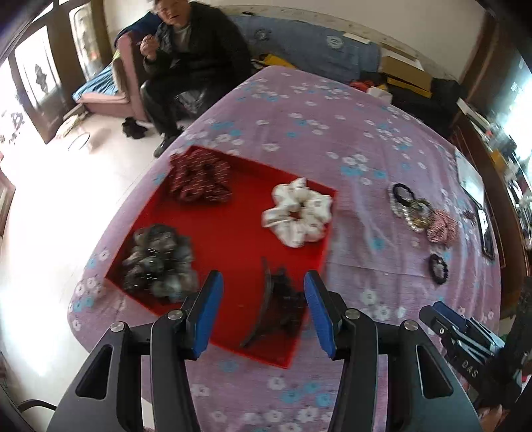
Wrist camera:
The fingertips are 0.116 m off the work surface.
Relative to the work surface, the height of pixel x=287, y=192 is 0.032 m.
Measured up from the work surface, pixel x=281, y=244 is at 0.000 m.
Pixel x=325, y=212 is 0.034 m above the work surface.
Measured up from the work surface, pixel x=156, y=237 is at 0.043 m.
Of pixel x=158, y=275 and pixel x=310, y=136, pixel x=158, y=275 is higher.
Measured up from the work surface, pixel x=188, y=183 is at 0.035 m.
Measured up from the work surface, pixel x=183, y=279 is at 0.024 m.
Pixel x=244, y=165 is 0.022 m above the work surface.
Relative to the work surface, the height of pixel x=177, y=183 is 0.035 m.
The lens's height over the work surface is 0.248 m.
